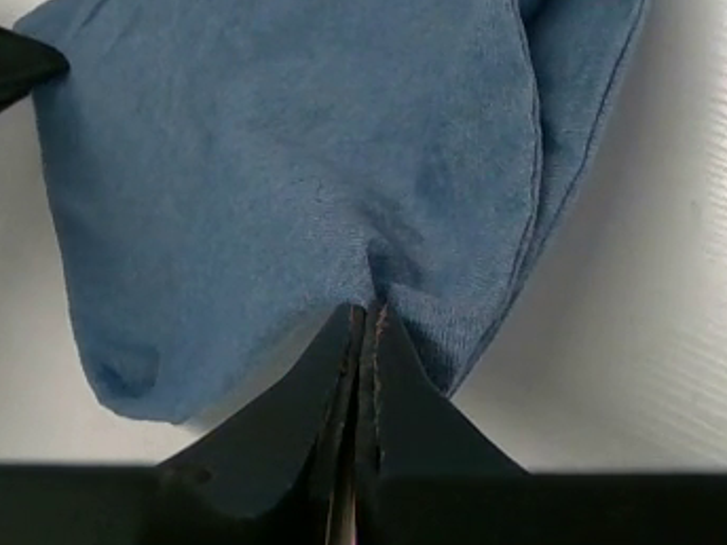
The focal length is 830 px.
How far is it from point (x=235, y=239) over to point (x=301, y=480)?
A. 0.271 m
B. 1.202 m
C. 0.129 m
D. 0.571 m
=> A.
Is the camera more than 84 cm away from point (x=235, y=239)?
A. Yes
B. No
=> B.
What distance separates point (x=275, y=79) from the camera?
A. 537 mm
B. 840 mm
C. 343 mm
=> C.
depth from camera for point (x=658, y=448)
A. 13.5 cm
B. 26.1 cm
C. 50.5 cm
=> B.
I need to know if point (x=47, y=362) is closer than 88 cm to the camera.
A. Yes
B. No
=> A.
